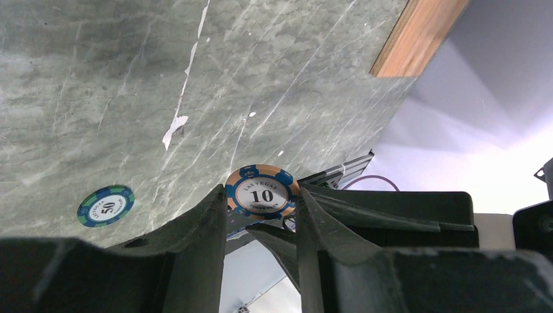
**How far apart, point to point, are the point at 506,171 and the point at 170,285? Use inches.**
29.4 inches

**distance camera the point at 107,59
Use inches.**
5.9 inches

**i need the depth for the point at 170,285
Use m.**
0.060 meters

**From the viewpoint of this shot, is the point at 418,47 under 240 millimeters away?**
nope

